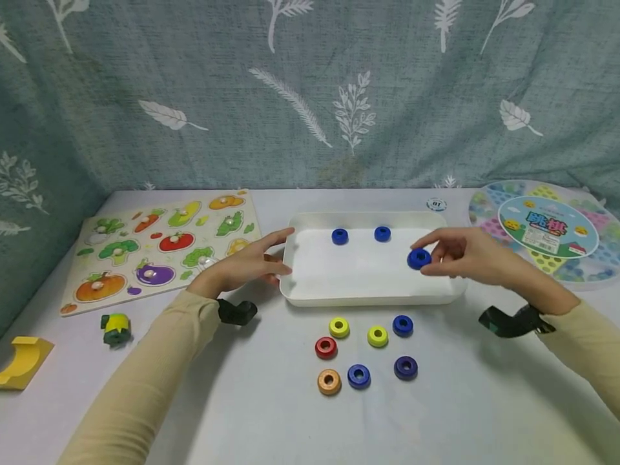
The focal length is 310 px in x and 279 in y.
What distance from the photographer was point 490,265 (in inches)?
11.97

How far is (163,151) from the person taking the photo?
0.63m

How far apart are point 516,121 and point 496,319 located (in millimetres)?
440

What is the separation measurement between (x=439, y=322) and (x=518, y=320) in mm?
136

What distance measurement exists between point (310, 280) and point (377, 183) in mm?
285

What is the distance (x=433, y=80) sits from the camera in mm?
497

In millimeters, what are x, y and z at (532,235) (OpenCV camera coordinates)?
(387, 6, 504)

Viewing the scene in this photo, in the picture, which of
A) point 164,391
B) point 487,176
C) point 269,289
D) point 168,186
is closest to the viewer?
point 164,391

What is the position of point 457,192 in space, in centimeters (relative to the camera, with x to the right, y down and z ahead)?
(30.2, -9.1, 61.0)

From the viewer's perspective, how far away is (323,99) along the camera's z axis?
0.54 meters

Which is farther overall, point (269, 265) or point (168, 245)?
point (168, 245)

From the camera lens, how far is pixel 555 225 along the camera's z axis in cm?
51.7

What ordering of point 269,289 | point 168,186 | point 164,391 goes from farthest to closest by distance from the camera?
point 168,186
point 269,289
point 164,391

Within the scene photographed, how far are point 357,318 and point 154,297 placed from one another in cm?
30.2

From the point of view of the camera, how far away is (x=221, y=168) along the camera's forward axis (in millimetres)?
653

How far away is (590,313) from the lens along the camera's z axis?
0.859 feet

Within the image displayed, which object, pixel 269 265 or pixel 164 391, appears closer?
pixel 164 391

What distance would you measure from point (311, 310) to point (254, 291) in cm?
9.1

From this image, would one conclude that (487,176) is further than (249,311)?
Yes

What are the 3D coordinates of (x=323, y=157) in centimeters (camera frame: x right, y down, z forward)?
(2.7, -16.4, 61.6)

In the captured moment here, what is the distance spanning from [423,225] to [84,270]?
567mm

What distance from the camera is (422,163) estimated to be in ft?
2.02

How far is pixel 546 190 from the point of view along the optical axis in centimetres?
58.3
